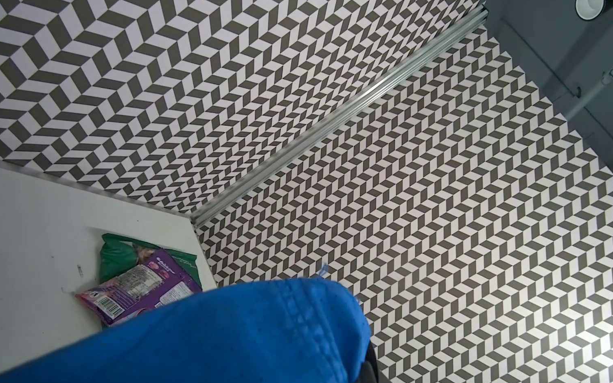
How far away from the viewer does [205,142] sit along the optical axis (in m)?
0.639

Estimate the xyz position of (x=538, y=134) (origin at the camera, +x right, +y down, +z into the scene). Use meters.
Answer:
(0.595, -0.136, 0.683)

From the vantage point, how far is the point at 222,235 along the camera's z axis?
810 millimetres

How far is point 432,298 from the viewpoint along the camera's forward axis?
648 millimetres

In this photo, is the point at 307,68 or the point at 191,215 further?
the point at 191,215

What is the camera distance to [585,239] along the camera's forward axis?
0.600 metres

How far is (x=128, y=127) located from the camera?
51.8cm

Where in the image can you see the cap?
[186, 365]

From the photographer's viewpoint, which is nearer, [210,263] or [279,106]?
[279,106]

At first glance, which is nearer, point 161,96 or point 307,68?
point 161,96

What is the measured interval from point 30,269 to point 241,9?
473mm

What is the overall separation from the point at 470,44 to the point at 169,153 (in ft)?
2.723

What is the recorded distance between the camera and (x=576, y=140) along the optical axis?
0.660m

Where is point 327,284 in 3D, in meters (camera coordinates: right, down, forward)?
(0.008, 0.031, 0.094)

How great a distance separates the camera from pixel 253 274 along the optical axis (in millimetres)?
767

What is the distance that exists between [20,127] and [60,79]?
9.5 centimetres

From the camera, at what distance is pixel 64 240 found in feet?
1.507

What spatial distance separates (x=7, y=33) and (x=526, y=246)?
96.4 cm
